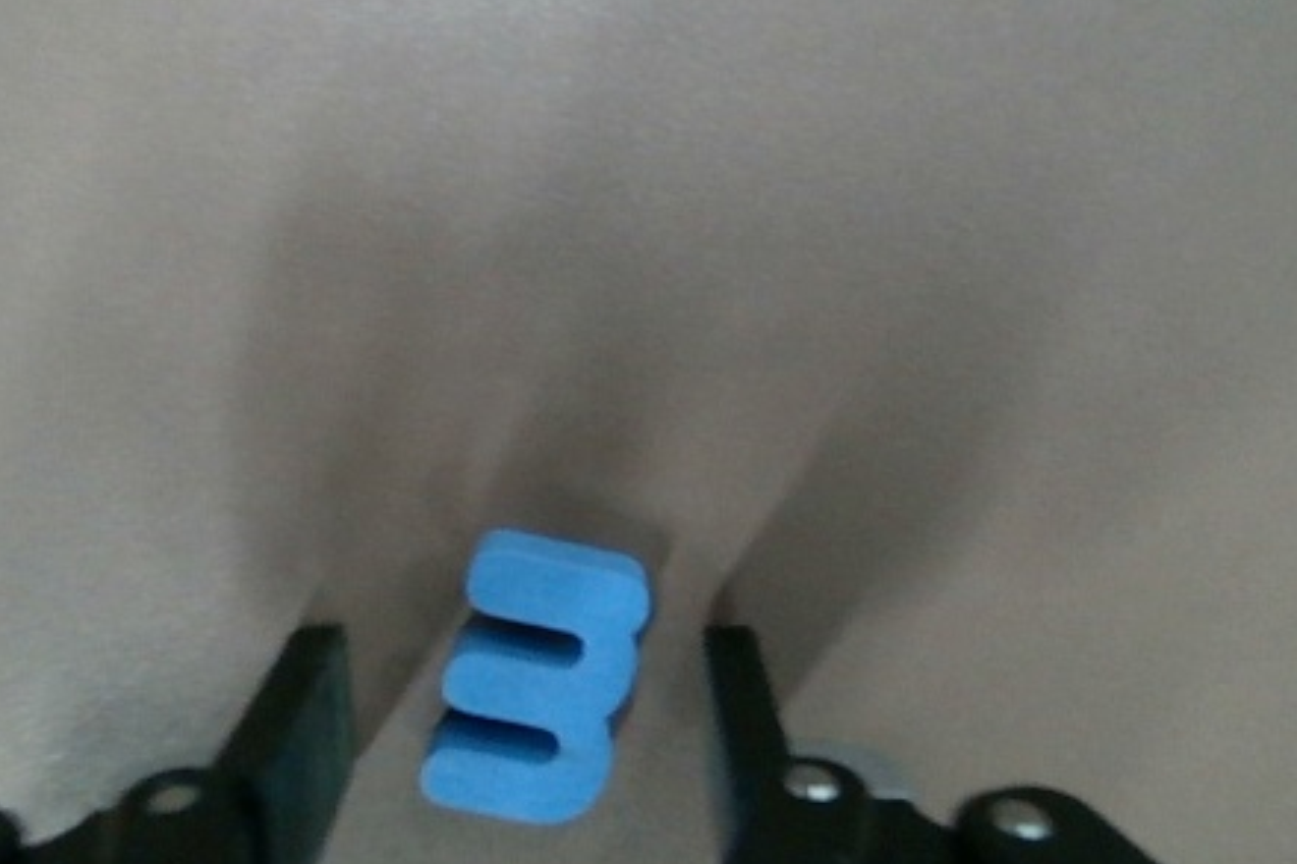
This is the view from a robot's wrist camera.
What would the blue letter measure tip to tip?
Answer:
From one end to the other, the blue letter is roughly 3.8 cm.
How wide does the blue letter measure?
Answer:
From the image, the width of the blue letter is estimated at 2.4 cm.
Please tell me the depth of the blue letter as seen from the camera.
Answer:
In camera coordinates, the blue letter has a depth of 14.7 cm.
